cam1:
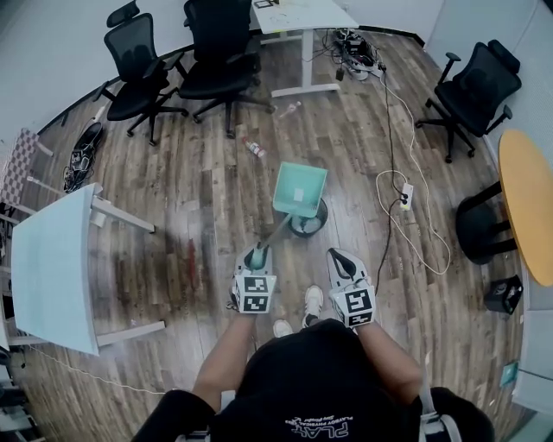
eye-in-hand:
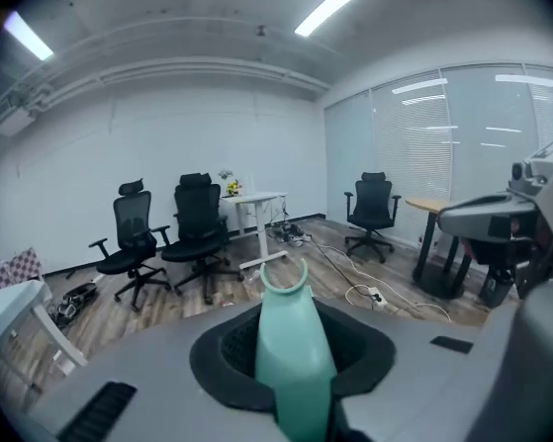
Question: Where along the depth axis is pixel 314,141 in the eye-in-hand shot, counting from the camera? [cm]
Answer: About 281 centimeters

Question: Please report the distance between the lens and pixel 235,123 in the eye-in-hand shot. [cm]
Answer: About 223 centimeters

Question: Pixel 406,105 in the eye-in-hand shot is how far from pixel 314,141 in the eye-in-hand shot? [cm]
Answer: About 182 centimeters

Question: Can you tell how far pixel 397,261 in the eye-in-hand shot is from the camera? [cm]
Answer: About 136 centimeters

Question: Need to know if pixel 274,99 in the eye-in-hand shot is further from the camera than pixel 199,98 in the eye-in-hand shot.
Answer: Yep

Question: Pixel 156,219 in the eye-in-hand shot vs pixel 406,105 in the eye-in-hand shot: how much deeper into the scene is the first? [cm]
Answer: About 80 centimeters

